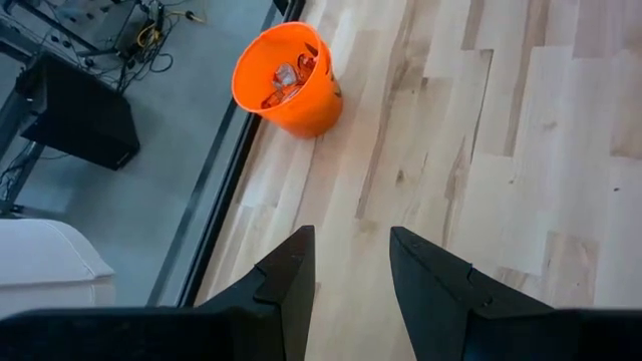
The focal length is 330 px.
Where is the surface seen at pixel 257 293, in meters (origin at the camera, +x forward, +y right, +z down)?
(0.063, -0.013, 0.021)

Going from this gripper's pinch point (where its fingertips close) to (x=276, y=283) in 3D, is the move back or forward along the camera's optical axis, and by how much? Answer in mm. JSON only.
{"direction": "back", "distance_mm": 43}

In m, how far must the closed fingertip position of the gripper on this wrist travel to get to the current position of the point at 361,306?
0.324

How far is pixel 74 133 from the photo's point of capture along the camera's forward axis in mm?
1882

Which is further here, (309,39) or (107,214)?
(107,214)

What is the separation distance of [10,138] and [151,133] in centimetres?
82.1

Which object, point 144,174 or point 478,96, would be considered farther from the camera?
point 144,174

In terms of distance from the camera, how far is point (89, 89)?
2119 mm

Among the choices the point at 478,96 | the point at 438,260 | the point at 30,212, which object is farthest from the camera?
the point at 30,212

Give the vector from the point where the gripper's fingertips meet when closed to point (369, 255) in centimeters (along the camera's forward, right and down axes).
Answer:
(31.0, 4.9, 7.3)

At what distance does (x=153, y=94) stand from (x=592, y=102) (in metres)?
2.610

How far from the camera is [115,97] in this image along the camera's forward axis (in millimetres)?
2331

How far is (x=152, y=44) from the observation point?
8.571 feet

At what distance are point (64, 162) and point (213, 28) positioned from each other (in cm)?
165.3

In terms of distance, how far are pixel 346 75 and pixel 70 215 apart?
2.662 m

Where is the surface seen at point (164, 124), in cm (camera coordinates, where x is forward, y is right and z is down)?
(220.7, -109.0, -40.0)

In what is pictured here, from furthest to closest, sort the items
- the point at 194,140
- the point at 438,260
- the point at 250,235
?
the point at 194,140 → the point at 250,235 → the point at 438,260

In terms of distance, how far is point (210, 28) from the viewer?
2.345 meters

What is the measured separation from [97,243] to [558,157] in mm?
2507

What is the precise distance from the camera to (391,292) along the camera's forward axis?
392 mm

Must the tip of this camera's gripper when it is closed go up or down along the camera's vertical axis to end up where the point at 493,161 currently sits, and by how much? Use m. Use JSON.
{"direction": "up", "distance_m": 0.045}

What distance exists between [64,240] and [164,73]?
254.3 centimetres

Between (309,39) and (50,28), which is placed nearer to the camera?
(309,39)

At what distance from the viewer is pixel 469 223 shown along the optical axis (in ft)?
1.243

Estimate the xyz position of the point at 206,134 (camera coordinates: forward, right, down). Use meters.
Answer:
(1.988, -0.721, -0.298)

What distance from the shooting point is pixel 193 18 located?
8.088 ft

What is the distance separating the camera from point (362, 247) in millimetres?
427
